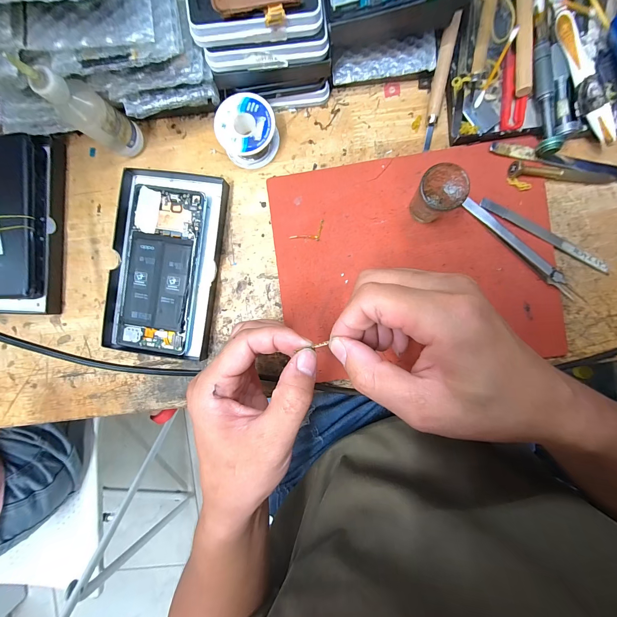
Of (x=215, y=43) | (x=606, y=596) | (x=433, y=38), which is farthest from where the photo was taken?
(x=433, y=38)

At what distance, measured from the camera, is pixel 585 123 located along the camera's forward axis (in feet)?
0.797

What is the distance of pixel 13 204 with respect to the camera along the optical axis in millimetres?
267

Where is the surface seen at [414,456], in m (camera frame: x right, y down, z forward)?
(0.120, 0.167, 0.323)

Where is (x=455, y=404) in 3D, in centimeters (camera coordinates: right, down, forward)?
(7.3, 4.8, 14.2)

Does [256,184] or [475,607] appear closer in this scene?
[475,607]

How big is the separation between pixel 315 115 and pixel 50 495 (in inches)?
29.46

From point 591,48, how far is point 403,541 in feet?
1.555

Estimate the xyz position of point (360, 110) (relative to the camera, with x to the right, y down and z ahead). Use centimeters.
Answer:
(5.0, -19.2, 27.6)

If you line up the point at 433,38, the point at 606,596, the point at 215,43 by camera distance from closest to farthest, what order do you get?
the point at 606,596 < the point at 215,43 < the point at 433,38

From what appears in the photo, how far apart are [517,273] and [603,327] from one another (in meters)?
0.092

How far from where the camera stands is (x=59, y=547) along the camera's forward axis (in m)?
1.090

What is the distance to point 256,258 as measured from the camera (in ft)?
0.935

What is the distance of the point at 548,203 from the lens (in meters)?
0.265

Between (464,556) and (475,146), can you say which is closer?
(464,556)

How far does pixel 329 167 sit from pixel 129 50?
172 mm

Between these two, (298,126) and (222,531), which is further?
(298,126)

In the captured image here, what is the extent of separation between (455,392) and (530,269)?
191mm

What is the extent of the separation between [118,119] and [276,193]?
0.485 ft

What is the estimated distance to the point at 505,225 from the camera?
261 mm

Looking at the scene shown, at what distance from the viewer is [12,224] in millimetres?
266

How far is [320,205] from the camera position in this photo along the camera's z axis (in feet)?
0.902

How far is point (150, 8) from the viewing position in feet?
0.636
